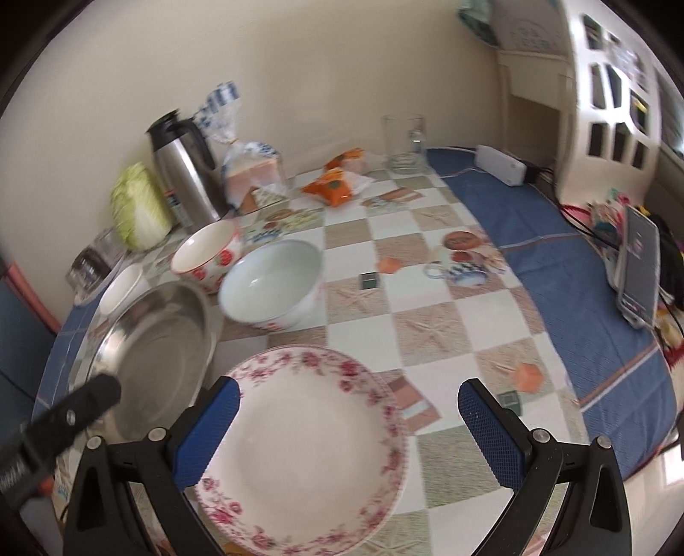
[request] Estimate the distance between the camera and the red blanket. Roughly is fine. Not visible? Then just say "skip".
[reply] skip
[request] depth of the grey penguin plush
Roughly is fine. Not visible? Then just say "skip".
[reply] skip
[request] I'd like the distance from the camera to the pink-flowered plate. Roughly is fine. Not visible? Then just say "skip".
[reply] 185 mm
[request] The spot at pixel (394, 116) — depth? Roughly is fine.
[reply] 417 mm
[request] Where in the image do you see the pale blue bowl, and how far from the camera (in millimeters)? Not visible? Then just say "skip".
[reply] (274, 282), 290 mm
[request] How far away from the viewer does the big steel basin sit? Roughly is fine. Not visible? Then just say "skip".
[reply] 244 mm
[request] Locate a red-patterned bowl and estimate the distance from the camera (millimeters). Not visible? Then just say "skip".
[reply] (205, 252), 366 mm
